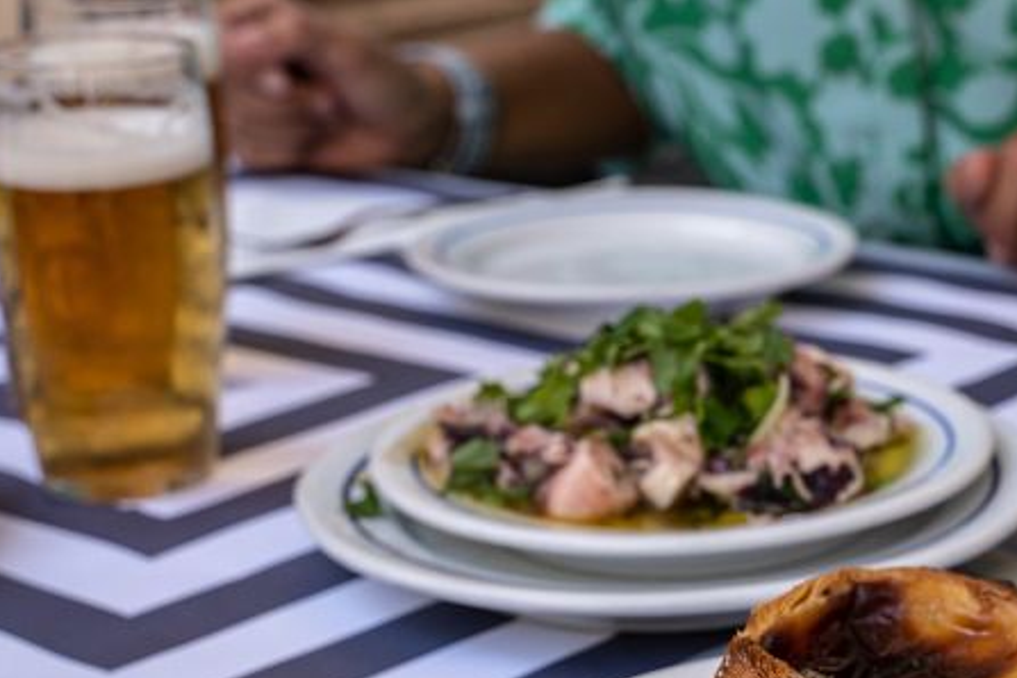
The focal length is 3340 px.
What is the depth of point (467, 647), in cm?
78.6
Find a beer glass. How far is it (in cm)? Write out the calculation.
Pixel: (108, 258)
Opposite edges: (85, 35), (135, 499)
Size in the image = sqrt((135 - 85)**2 + (499 - 35)**2) = 467 px
Physical size ~ 12.3 cm
Depth = focal length * physical size / size in the image = 3340 * 12.3 / 467 = 88.0 cm
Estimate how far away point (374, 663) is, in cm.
77.7
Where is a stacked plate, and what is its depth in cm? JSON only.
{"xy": [665, 567], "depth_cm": 79.9}
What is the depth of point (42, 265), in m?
0.876
